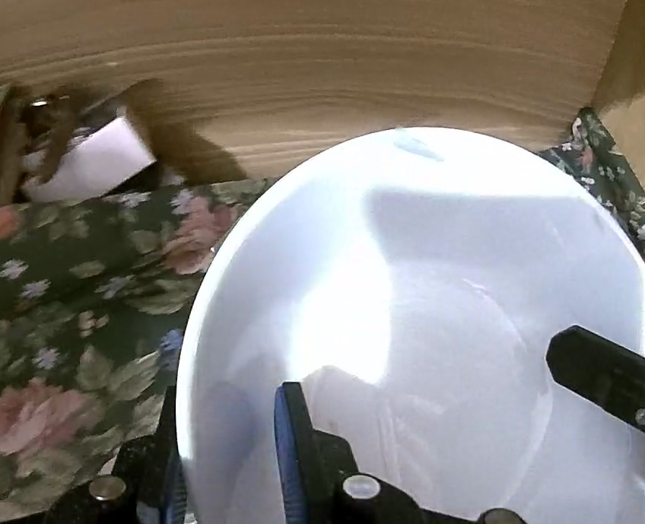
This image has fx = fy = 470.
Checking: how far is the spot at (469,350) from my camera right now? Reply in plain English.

15.2 cm.

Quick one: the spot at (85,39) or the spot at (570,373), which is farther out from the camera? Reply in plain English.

My answer is the spot at (85,39).

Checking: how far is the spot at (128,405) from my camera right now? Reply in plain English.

22.3 cm, roughly.

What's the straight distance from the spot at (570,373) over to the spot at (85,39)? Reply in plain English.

Approximately 29.7 cm.

